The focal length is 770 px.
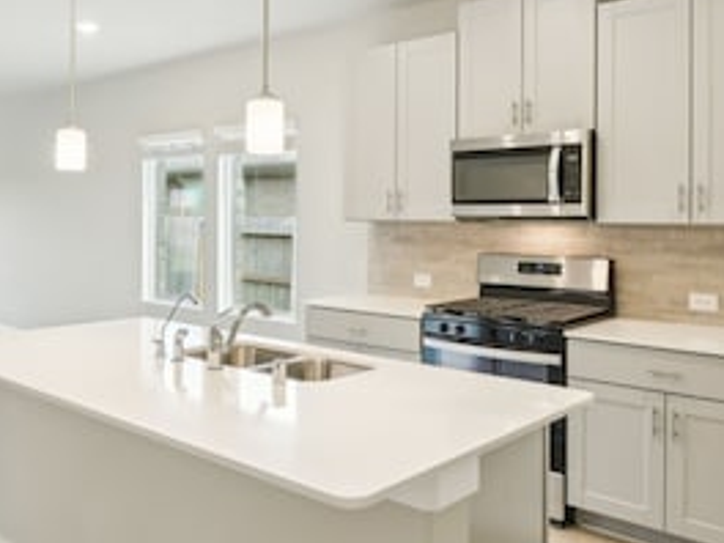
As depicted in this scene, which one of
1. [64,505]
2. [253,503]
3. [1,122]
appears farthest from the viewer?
[1,122]

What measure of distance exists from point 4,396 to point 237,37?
134 inches

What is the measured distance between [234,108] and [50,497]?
12.3 feet

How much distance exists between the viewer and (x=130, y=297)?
22.6ft

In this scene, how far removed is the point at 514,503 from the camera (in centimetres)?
226

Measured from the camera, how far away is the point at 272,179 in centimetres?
585

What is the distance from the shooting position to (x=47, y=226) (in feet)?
25.8

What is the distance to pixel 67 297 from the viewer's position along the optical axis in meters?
7.64

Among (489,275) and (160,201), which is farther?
(160,201)

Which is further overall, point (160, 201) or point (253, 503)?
point (160, 201)

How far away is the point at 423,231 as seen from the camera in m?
4.81

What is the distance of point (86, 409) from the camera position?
2046 mm

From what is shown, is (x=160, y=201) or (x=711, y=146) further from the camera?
(x=160, y=201)

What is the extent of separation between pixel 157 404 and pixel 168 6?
3358 mm

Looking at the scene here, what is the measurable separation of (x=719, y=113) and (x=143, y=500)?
2.76m

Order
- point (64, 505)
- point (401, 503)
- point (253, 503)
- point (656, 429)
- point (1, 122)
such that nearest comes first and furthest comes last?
point (401, 503)
point (253, 503)
point (64, 505)
point (656, 429)
point (1, 122)

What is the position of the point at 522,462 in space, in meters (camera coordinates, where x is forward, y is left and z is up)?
(2.29, -0.44, -0.53)

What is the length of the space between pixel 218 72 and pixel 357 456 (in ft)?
16.2

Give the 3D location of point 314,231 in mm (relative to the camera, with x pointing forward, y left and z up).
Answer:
(5425, 356, 293)

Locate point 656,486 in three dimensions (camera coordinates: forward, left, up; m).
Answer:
(3.38, -1.20, -0.87)

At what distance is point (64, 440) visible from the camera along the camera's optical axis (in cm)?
279

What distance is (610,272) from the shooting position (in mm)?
4037

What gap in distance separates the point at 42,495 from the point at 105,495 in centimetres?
44
